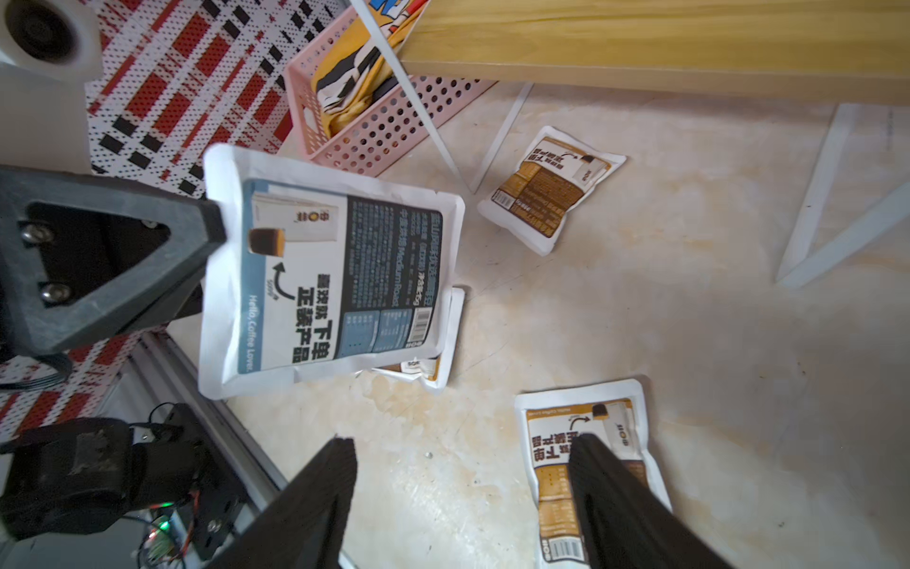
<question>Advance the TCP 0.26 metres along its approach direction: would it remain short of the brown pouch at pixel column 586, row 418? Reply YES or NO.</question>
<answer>NO</answer>
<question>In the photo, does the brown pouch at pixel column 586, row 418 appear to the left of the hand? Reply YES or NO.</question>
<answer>NO</answer>
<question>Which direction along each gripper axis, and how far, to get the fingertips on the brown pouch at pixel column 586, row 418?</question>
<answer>right: 0.096 metres, down: 0.108 metres, forward: 0.111 metres</answer>
